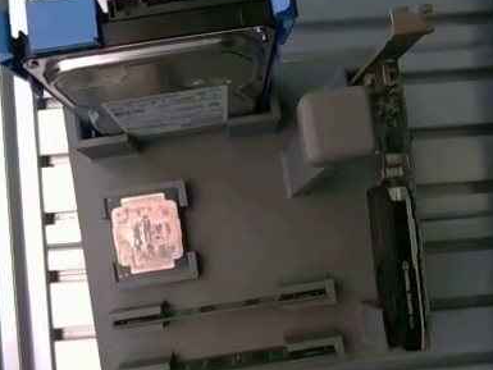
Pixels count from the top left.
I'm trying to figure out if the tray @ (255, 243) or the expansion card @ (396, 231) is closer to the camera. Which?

the expansion card

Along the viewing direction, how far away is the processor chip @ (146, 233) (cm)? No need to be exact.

roughly 32cm

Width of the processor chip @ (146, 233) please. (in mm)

roughly 44mm

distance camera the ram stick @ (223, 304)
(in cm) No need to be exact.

roughly 34cm

